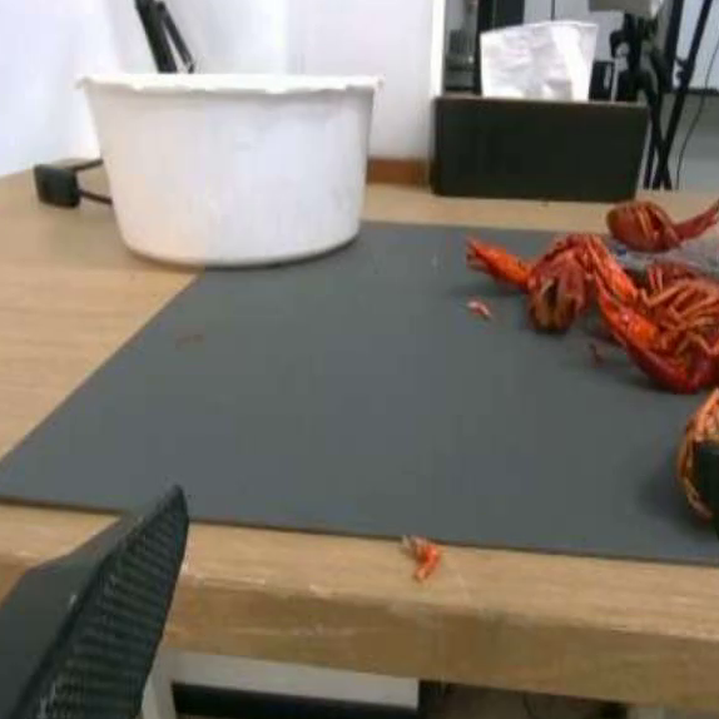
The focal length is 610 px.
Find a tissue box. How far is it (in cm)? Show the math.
Location: (500, 147)
Endpoints: (435, 144), (642, 154)
Span in the image = √((642 − 435)² + (154 − 144)²) = 207 px
Actual span ≈ 22.7 cm
Depth = focal length × actual span ÷ span in the image = 610 × 22.7 ÷ 207 = 66.9 cm
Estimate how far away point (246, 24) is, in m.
0.717
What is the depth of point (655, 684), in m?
0.174
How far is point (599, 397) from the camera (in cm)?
27.9
